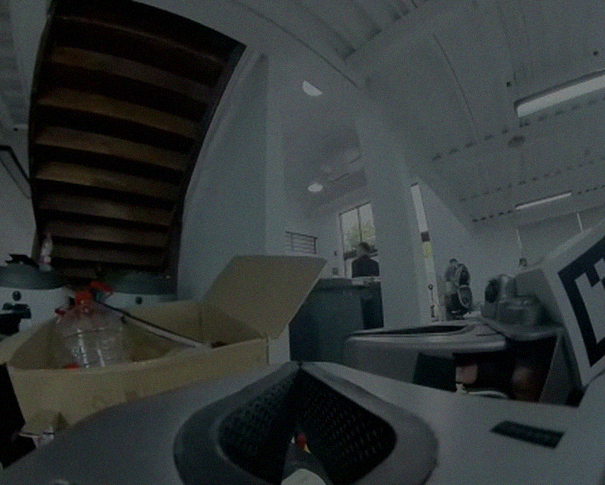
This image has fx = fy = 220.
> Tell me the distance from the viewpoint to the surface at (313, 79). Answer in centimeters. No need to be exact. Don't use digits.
One hundred forty centimetres.
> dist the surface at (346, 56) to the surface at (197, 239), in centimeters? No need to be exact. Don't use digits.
One hundred ninety-three centimetres.
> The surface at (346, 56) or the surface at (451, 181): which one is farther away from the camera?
The surface at (451, 181).
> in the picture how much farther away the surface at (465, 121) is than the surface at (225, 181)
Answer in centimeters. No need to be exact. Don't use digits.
Sixty-seven centimetres.
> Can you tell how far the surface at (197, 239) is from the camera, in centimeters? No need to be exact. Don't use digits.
One hundred seventy-two centimetres.
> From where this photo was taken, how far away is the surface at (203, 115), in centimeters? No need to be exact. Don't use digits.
One hundred forty-seven centimetres.
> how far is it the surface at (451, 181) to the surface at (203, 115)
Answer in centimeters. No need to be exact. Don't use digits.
Three hundred eighty-five centimetres.
